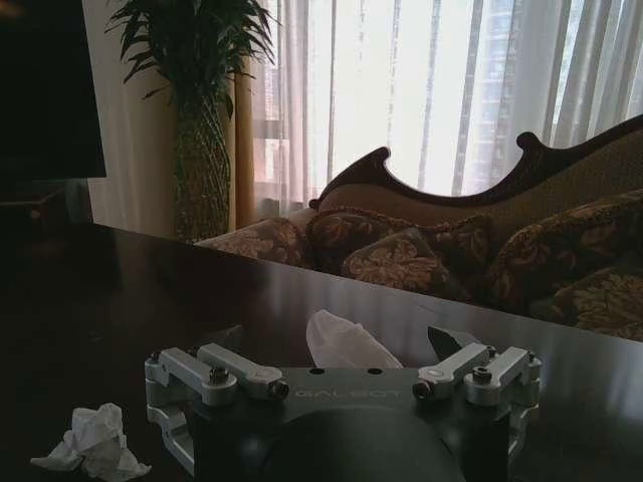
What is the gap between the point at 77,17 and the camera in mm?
1915

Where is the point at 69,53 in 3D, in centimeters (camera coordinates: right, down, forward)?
(-123.8, -95.4, 194.2)

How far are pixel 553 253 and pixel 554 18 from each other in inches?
49.03

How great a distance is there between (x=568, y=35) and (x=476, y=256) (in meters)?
1.20

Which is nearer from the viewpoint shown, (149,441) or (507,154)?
(149,441)

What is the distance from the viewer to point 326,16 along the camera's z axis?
7.367 ft

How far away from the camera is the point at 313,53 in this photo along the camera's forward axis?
2.34 meters

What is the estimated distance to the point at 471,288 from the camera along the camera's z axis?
4.393 feet

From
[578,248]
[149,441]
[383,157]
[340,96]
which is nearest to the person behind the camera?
[149,441]

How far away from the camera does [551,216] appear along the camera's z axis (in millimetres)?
1274

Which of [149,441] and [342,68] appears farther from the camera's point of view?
[342,68]

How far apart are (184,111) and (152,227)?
42.80 inches

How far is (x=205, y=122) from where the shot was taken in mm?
1955

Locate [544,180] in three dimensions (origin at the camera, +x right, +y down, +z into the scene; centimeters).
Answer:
(81.8, -23.2, 141.2)

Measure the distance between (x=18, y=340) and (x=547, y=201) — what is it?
4.963 feet

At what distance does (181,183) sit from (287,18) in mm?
1232

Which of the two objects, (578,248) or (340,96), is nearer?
(578,248)

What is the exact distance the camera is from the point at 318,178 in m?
2.51

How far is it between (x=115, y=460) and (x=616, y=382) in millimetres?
354

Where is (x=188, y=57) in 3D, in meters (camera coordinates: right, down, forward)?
(-0.598, -0.864, 1.803)

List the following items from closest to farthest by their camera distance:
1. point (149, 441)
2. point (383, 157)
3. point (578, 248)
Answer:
point (149, 441), point (578, 248), point (383, 157)

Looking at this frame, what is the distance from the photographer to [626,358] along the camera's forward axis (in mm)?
335

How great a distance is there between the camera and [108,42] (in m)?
2.27
